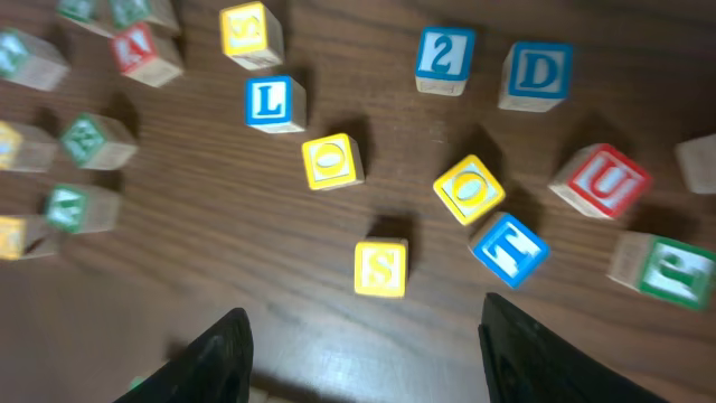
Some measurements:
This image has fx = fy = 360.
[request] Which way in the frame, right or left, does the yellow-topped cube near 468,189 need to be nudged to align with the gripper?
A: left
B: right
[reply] A
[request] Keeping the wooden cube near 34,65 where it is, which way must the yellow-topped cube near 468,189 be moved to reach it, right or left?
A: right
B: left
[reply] B
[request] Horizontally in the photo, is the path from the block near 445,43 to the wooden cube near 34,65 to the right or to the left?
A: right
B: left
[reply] B
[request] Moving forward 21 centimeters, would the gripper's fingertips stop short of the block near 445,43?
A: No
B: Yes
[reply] A
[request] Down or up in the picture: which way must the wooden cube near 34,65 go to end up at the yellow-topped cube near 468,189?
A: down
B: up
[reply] A
